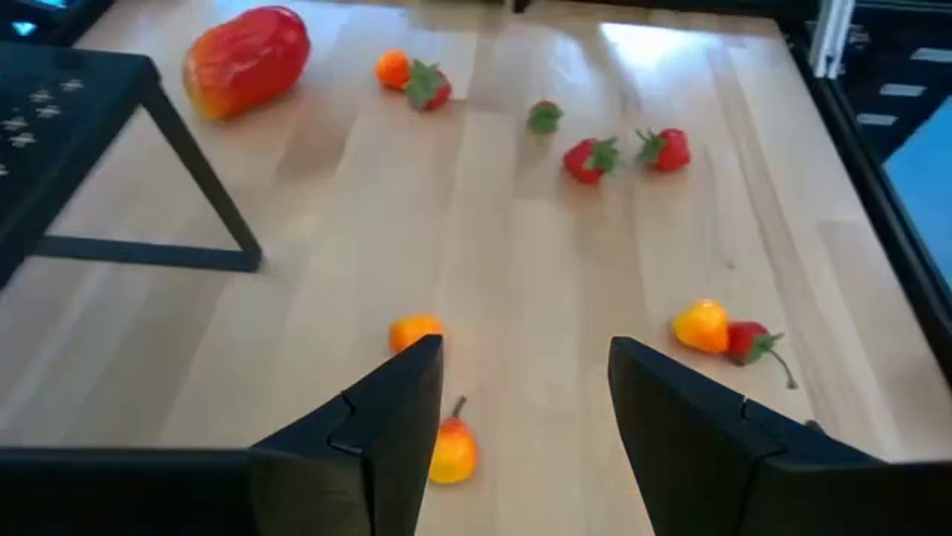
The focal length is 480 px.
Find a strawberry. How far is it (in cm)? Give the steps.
Position in the image: (665, 154)
Edge pixels: (641, 153), (688, 148)
Span in pixels = sqrt((688 - 641)**2 + (153 - 148)**2) = 47 px
True span ~ 3.6 cm
Distance from the camera = focal length * true span / span in pixels = 480 * 3.6 / 47 = 36.8 cm
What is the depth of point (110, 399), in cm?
27.4
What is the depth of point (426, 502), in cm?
25.1
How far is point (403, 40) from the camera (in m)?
0.485
